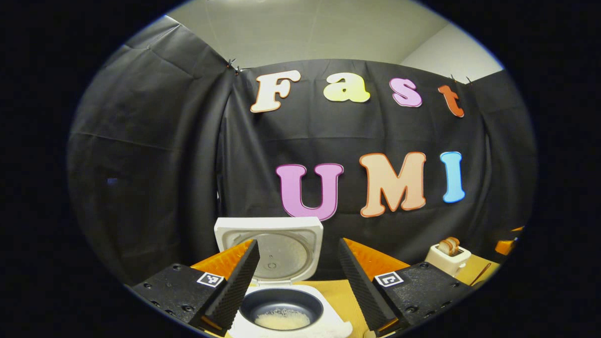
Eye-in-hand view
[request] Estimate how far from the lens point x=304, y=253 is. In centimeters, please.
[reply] Point x=304, y=253 sits about 32.4 cm away.
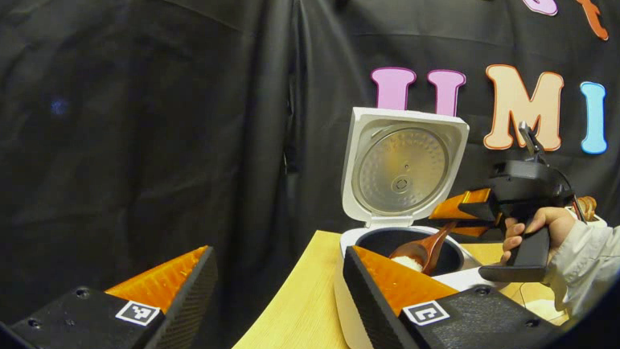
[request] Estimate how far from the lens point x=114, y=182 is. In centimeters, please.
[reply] Point x=114, y=182 sits about 30.9 cm away.
